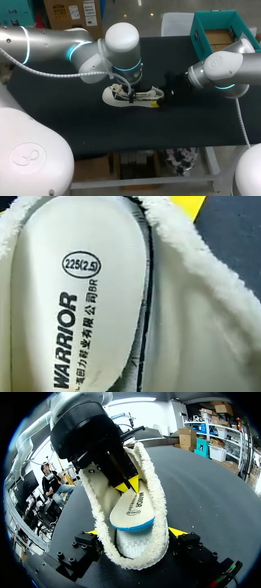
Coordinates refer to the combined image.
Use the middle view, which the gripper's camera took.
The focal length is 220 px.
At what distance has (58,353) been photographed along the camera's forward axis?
3.37 inches

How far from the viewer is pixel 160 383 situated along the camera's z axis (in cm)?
8.2

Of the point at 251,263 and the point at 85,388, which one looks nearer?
the point at 85,388

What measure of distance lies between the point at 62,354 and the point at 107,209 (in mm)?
66

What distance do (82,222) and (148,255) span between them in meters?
0.03

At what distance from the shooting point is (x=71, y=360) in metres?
0.09

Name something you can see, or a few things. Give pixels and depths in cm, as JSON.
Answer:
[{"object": "insole", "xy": [78, 279], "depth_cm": 8.6}]

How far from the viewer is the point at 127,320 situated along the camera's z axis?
0.09 metres

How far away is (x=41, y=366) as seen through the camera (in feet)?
0.28

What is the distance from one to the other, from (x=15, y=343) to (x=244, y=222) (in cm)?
14.5

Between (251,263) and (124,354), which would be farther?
(251,263)

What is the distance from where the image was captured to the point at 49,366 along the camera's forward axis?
0.09 m

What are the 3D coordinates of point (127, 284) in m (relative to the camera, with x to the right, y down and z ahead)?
(-0.001, -0.004, 0.087)

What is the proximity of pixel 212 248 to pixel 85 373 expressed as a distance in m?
0.10

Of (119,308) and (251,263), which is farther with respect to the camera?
(251,263)

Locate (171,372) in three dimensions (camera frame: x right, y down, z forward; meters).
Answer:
(0.017, 0.029, 0.078)

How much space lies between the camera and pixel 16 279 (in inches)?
3.25

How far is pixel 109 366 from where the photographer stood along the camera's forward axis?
87 millimetres
